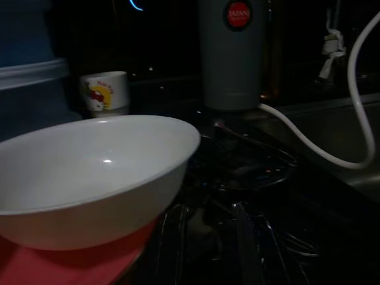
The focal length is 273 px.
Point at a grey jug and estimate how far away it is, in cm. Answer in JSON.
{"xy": [233, 54], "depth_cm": 46.5}
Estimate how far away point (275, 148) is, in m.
0.33
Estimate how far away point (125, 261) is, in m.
0.15
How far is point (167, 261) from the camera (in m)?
0.07
